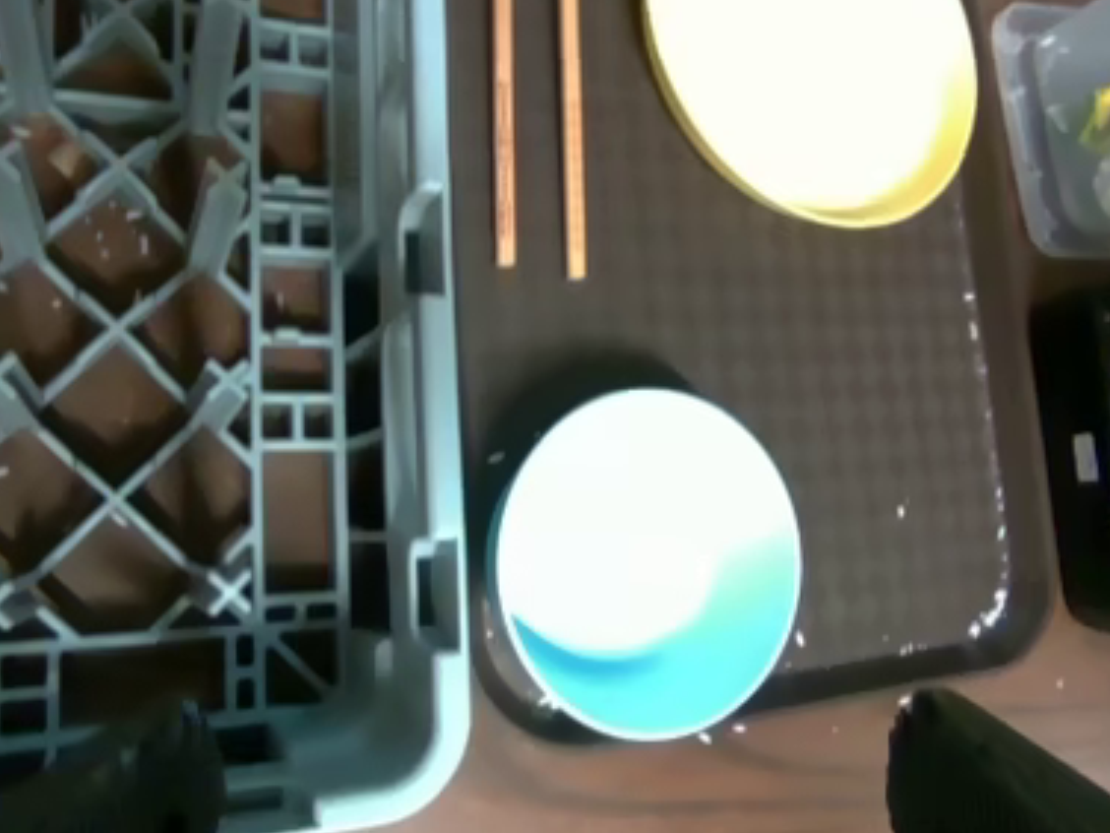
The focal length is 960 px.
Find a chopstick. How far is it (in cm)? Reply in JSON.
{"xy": [506, 134], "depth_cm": 37.6}
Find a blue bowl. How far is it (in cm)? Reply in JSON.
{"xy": [642, 547], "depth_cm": 37.7}
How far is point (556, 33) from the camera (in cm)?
39.6
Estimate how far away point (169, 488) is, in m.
0.314
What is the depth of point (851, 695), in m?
0.410
